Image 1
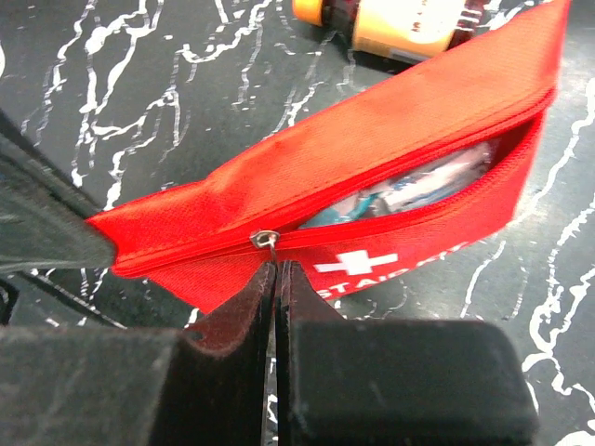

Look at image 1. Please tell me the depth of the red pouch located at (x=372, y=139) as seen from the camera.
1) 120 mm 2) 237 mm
1)
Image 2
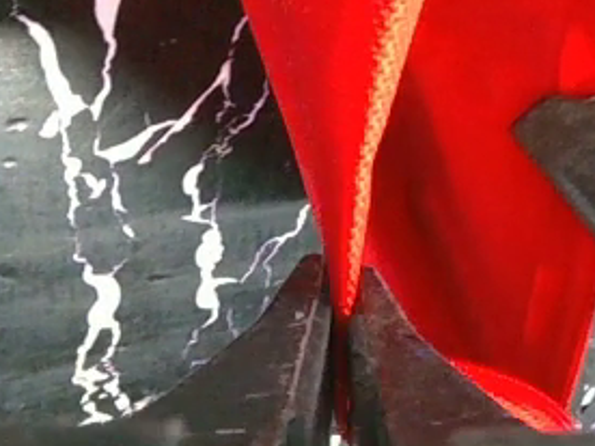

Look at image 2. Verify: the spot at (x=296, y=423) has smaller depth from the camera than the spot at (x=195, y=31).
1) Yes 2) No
1)
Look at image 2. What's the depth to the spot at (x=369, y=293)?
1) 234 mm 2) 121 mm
2)
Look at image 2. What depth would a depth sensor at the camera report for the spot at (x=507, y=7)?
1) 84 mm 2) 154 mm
2)
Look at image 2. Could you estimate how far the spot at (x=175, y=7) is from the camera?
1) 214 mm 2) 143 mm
1)
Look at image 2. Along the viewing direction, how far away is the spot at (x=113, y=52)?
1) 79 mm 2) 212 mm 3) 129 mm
2)
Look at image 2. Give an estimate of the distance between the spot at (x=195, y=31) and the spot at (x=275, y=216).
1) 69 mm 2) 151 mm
1)
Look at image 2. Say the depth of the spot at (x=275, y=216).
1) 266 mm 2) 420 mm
1)
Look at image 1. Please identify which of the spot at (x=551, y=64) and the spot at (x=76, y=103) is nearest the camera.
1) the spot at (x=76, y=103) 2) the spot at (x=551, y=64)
2)
